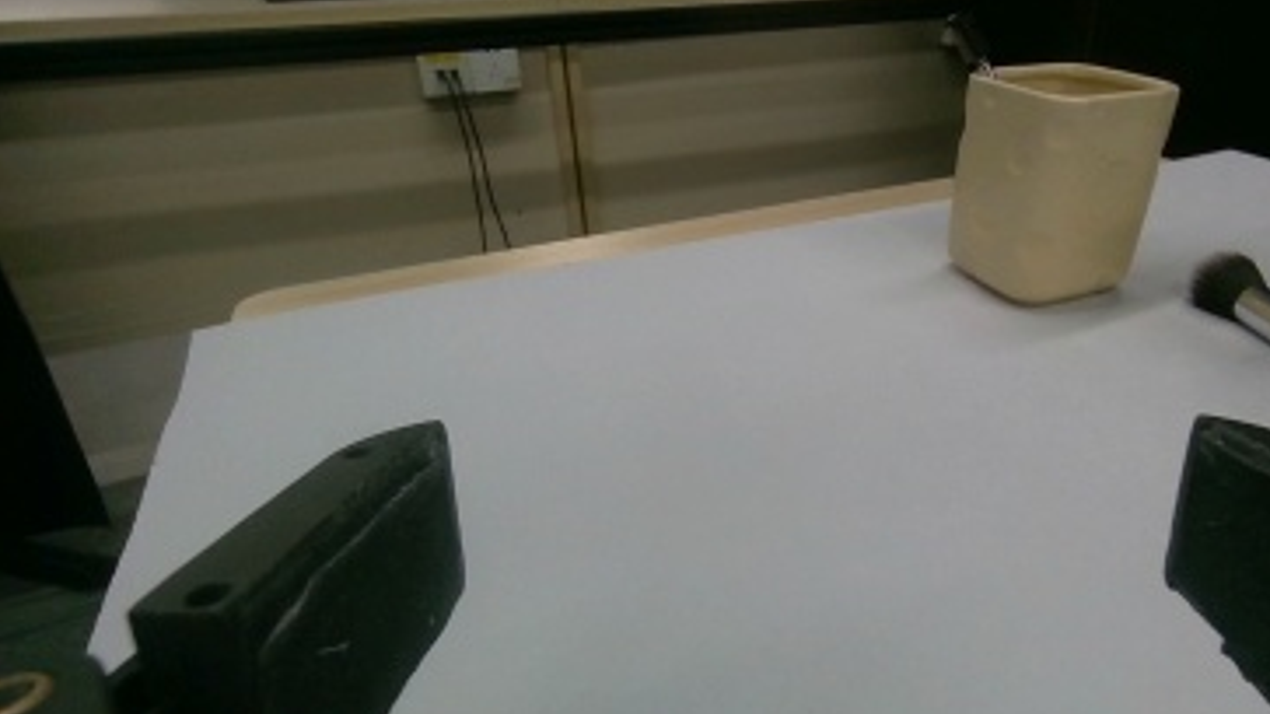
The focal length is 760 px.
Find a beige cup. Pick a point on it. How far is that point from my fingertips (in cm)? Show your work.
Where the fingertips would meet: pixel (804, 450), depth ≈ 11.4 cm
Beige cup: pixel (1065, 120), depth ≈ 35.1 cm
Forward = object depth - fingertip depth = 35.1 - 11.4 = 23.7 cm
Right of the fingertips ≈ 14.2 cm
Down from the fingertips ≈ -13.7 cm
Straight-line distance = √(forward² + right² + down²) = √(23.7² + 14.2² + (-13.7)²) = 30.8 cm
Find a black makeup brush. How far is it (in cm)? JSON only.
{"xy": [1229, 292], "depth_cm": 38.7}
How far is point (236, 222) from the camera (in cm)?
129.8
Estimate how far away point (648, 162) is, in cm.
159.1
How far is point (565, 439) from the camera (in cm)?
31.3
